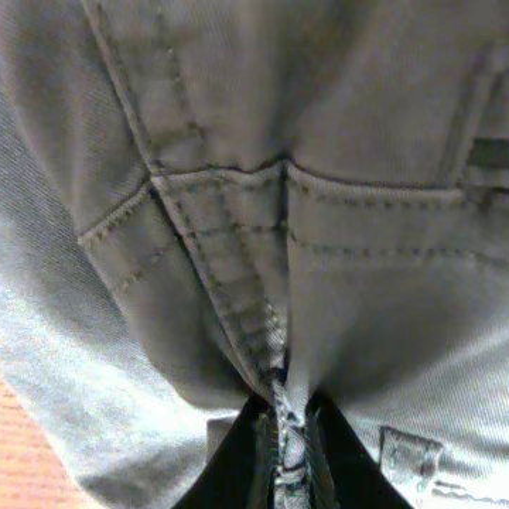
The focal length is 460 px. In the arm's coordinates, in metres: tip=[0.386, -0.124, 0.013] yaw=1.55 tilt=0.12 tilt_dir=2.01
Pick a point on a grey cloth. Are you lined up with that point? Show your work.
Grey cloth: at (376, 202)
Going straight down, the gripper lands at: (283, 395)
Error right in the image ~ 0.018 m
Error up in the image ~ 0.043 m
Image right, in the arm's axes = (cos(yaw), sin(yaw)) = (cos(1.55), sin(1.55)) = (0.021, 1.000)
Image up, in the arm's axes = (-sin(yaw), cos(yaw)) = (-1.000, 0.021)
Move = error right * image right + error up * image up = 0.018 * (0.021, 1.000) + 0.043 * (-1.000, 0.021) = (-0.043, 0.019) m
Target = tip + move = (0.386, -0.124) + (-0.043, 0.019) = (0.343, -0.105) m
Distance to move = sqrt((-0.043)**2 + 0.019**2) = 0.047 m
Lined up (within 0.02 m)? 0.047 >= 0.02, so no
